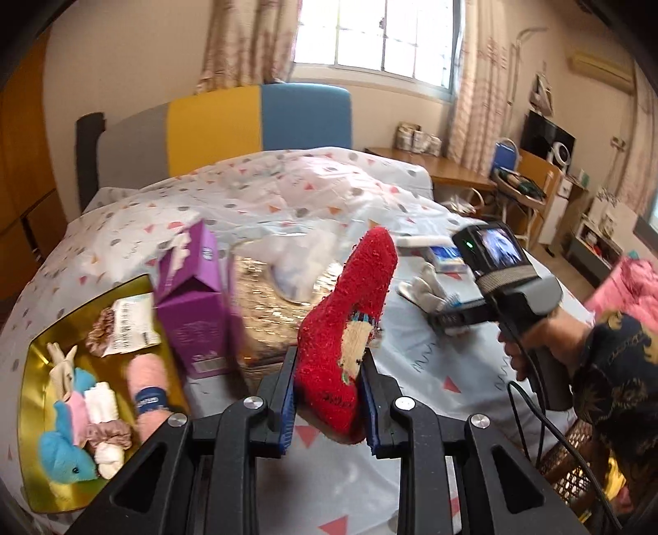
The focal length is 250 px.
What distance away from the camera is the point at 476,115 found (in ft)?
3.332

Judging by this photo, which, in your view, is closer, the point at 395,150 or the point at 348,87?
the point at 348,87

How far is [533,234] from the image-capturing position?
1.517 metres

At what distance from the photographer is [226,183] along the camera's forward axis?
0.750 metres

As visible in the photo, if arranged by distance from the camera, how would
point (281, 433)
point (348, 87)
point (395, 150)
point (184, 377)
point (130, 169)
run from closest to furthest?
point (281, 433) < point (184, 377) < point (130, 169) < point (348, 87) < point (395, 150)

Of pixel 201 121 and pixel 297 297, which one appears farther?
pixel 201 121

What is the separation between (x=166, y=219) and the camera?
501mm

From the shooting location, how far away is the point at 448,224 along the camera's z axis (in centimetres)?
58.3

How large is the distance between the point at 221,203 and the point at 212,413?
1.935ft

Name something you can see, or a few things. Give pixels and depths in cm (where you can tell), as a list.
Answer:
- gold tin [29, 370]
- red sock [350, 329]: 10.0 cm
- pink roll [146, 378]: 19.4 cm
- blue plush [68, 455]
- bed [411, 378]: 26.4 cm
- purple box [193, 304]: 18.7 cm

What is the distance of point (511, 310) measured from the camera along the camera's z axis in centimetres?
18.0

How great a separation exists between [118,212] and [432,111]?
1639 millimetres

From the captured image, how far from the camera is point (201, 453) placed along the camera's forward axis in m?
0.062

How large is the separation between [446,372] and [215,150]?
99.8cm

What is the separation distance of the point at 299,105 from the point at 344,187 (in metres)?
0.554

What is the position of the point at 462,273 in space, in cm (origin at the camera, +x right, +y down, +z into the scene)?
(25.7, -2.7, 43.2)

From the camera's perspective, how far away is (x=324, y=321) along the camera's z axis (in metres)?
0.097

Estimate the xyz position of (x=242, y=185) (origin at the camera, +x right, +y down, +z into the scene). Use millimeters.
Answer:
(-266, -323, 723)
